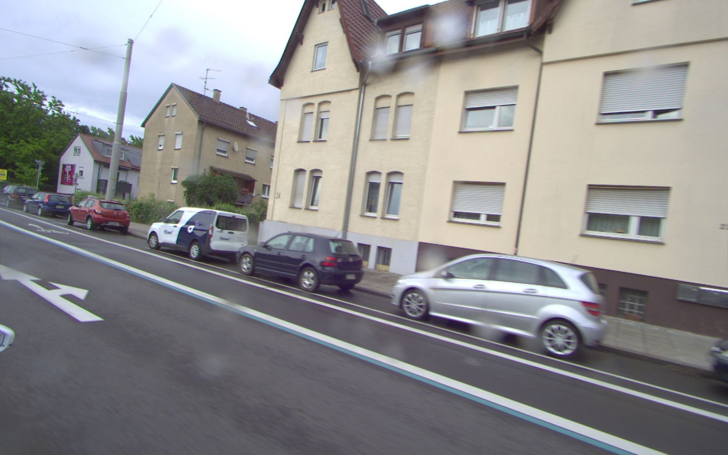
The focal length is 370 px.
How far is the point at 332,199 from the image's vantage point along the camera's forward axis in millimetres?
17110

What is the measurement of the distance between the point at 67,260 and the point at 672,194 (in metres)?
15.6

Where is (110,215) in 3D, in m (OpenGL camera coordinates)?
(-12.77, 1.06, -18.72)

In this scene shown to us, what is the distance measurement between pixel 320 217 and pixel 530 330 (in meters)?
12.2

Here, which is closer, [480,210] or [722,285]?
[722,285]

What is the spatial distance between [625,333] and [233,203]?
81.3 feet

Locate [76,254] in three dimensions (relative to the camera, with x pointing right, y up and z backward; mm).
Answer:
(-7929, -460, -10248)

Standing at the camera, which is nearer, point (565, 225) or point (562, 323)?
point (562, 323)

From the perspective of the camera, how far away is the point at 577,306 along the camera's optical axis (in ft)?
20.7

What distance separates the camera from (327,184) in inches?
682

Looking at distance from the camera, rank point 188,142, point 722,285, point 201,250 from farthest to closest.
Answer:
point 188,142 > point 201,250 > point 722,285

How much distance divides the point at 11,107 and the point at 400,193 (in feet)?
203

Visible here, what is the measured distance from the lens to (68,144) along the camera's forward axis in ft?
169

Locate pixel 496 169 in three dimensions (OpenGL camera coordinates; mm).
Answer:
(4472, 2245, -12820)

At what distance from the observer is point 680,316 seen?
380 inches

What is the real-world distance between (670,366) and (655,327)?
3.56m

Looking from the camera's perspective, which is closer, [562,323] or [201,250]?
[562,323]

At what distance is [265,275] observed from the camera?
450 inches

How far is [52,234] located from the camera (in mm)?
14725

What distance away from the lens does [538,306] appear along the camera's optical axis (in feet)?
21.6

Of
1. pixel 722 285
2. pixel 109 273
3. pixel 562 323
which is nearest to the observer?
pixel 562 323

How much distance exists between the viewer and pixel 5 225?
15610mm

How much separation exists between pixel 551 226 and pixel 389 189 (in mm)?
6577
